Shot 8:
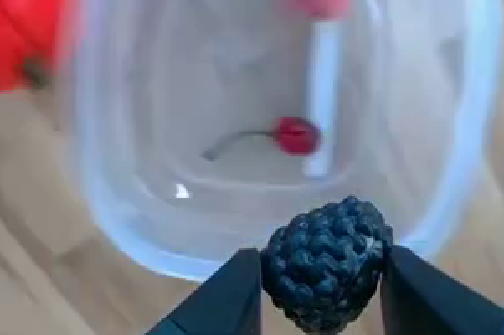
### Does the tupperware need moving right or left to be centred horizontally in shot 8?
right

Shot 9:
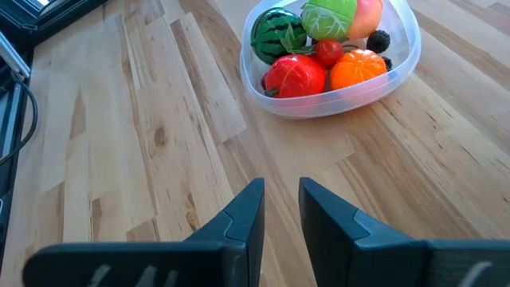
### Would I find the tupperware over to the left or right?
right

